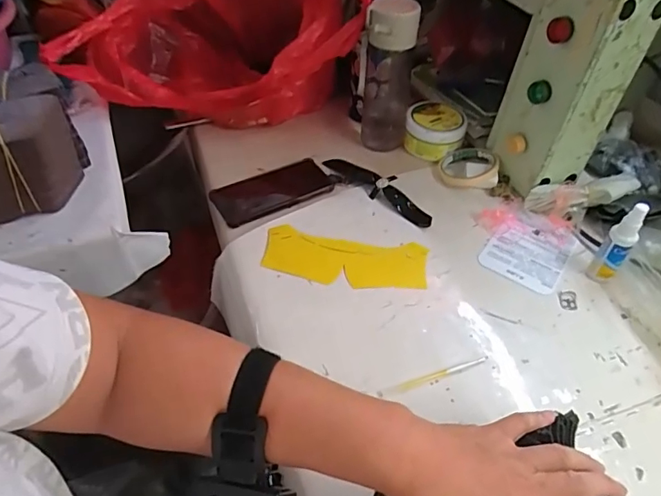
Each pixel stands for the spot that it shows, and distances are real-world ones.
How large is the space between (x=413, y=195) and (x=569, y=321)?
0.295m

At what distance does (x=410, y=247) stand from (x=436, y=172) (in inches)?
8.37

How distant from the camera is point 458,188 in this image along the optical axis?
2.554ft

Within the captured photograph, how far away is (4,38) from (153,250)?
0.768 metres

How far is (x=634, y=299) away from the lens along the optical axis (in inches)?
23.27

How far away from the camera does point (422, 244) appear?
0.668 metres

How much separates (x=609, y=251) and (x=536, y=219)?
140mm

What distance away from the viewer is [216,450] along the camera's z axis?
325 mm

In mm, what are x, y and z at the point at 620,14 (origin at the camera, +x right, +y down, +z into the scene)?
(321, -258, 534)

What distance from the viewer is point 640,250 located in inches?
24.03

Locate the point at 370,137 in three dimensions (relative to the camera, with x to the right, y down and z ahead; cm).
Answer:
(7.6, -20.8, 92.6)

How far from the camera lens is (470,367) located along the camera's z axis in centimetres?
52.4

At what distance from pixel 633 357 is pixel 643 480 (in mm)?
143

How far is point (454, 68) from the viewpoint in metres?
1.046

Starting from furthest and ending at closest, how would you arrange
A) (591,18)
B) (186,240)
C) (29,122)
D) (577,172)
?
(186,240) → (577,172) → (29,122) → (591,18)

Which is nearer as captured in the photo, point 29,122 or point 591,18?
point 591,18

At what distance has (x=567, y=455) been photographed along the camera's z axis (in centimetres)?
35.1

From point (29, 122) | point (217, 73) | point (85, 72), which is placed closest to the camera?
point (29, 122)

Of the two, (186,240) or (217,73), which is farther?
(217,73)

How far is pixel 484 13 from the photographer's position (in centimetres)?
109.3

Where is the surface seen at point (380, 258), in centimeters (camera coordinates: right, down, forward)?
(6.8, 1.5, 65.2)

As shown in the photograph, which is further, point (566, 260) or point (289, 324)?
point (566, 260)

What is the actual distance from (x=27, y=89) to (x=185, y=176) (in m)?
0.614
